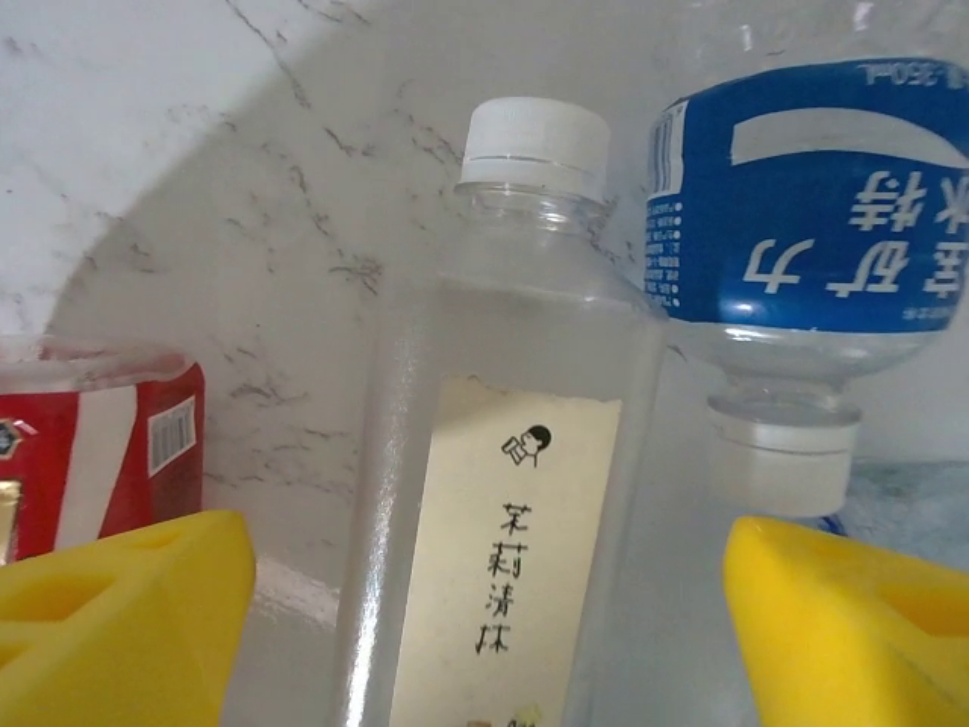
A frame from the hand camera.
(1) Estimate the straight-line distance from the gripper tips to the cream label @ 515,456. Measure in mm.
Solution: 17 mm
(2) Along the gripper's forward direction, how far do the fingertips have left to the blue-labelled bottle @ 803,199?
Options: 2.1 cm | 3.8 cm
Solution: 3.8 cm
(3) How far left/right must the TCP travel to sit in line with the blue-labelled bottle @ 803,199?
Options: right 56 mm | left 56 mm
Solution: right 56 mm
